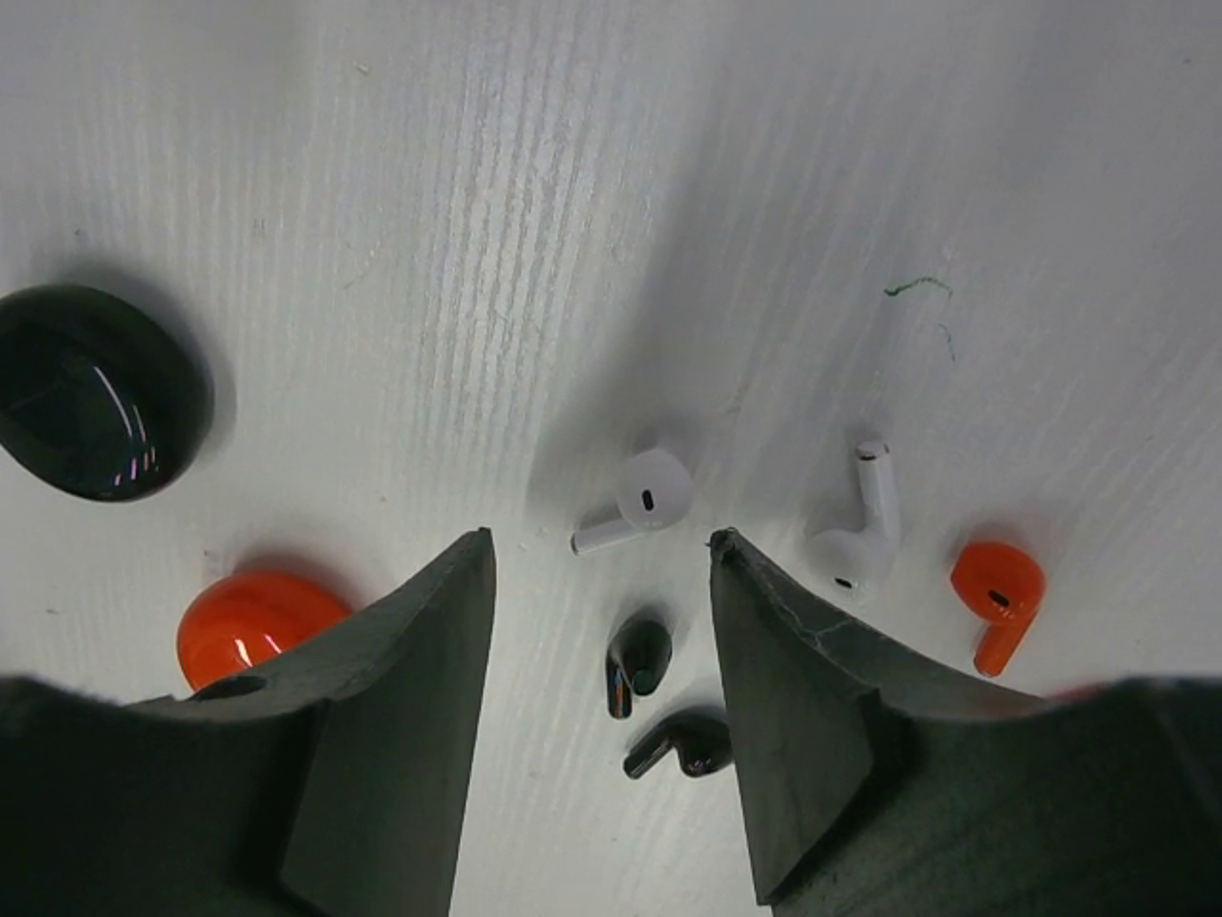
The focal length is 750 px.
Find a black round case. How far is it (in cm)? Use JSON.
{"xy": [96, 392], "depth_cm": 15.1}
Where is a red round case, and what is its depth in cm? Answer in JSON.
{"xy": [258, 619], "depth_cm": 17.5}
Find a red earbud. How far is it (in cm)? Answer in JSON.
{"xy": [997, 591], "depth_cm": 14.0}
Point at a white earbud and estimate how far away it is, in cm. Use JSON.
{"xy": [646, 495], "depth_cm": 15.3}
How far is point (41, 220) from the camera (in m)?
0.15
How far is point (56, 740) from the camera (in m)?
0.04
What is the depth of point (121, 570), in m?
0.20
